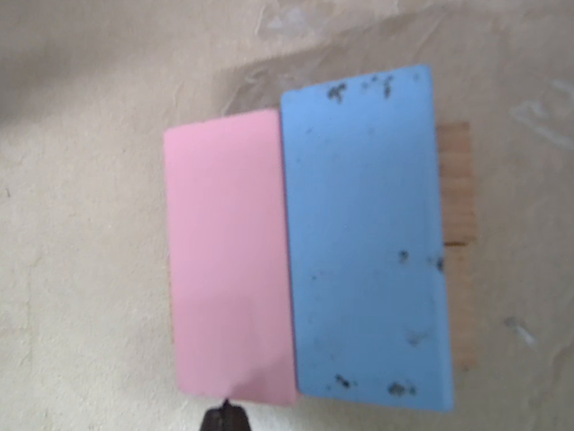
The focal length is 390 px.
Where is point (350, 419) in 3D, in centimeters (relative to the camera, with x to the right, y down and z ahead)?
(1.6, 5.2, 11.1)

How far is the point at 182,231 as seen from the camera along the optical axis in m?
0.090

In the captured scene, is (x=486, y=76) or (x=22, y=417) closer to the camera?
(x=486, y=76)

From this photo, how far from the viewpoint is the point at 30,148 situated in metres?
0.138

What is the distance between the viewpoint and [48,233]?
137 mm

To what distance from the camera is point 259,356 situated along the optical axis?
0.281 feet

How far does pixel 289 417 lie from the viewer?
0.376 ft

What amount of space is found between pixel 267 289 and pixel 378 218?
27mm

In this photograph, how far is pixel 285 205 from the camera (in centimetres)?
8.5

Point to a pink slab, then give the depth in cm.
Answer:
[228,257], 8.7 cm

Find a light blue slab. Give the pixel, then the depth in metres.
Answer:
[366, 238], 0.081 metres

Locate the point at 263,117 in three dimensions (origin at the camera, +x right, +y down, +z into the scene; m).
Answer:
(-0.006, -0.020, 0.085)

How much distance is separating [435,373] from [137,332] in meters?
0.093

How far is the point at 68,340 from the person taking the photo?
135 millimetres

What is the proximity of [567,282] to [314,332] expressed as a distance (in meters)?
0.059

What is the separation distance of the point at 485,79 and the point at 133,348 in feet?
0.416

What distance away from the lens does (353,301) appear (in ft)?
0.266

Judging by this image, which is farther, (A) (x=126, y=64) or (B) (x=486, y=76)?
(A) (x=126, y=64)

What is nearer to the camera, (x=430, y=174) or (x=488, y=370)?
(x=430, y=174)
